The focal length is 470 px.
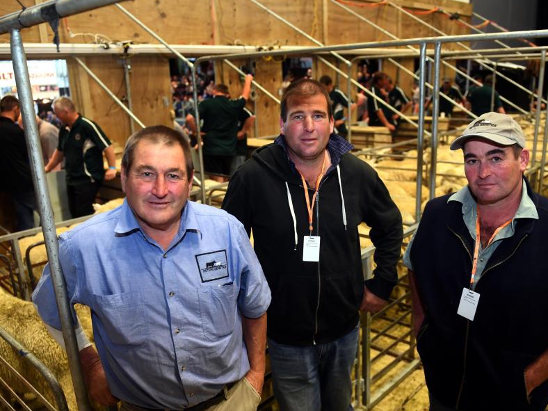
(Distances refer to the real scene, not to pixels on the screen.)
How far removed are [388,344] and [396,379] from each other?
2.23 ft

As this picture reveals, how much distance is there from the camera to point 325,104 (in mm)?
2108

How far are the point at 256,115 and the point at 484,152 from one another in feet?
24.8

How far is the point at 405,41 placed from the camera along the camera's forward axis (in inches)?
109

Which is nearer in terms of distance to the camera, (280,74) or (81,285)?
(81,285)

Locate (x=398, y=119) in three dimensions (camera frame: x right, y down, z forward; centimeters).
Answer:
(230, -159, 873)

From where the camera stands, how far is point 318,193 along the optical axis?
82.7 inches

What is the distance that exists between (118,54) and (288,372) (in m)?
5.95

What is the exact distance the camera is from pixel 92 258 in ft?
4.89

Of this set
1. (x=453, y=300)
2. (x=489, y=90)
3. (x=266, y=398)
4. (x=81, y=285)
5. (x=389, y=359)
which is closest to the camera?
(x=81, y=285)

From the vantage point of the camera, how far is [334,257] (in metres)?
2.11

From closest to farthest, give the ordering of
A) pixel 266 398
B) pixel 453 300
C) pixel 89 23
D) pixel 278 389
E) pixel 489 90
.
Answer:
pixel 453 300 → pixel 278 389 → pixel 266 398 → pixel 89 23 → pixel 489 90

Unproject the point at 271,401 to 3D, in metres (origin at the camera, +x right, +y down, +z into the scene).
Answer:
(-0.01, 1.15, 2.75)

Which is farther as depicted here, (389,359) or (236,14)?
(236,14)

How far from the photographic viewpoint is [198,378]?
158 centimetres

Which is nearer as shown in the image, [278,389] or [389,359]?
[278,389]

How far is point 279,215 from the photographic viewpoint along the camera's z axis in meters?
2.08

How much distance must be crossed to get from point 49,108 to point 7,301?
4.44 m

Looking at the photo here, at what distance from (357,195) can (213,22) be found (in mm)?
6815

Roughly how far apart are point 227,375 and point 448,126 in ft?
30.7

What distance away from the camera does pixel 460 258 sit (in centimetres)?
177

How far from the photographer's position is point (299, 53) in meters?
3.60

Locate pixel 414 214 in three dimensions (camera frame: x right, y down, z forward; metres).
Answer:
(1.25, 0.08, 4.17)
